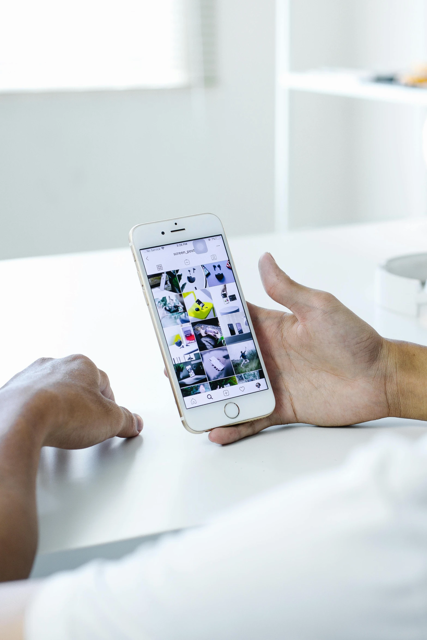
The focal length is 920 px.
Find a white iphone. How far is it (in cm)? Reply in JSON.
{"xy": [206, 322], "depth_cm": 59.6}
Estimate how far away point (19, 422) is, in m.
0.511
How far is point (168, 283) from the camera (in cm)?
60.0
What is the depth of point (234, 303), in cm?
60.8
